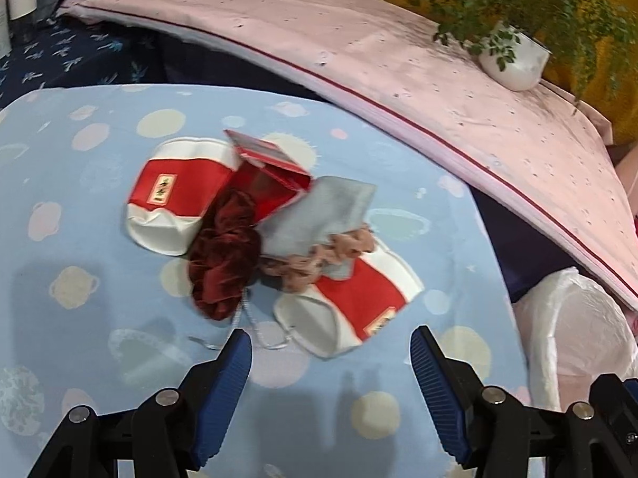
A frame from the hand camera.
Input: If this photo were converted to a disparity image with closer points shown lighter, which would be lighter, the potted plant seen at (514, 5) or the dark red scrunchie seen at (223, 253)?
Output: the dark red scrunchie
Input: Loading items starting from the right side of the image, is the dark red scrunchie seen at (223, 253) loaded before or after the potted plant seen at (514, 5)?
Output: after
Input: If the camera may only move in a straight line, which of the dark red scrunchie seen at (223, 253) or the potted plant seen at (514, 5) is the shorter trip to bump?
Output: the dark red scrunchie
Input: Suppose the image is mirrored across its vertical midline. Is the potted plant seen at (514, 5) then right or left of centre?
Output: left
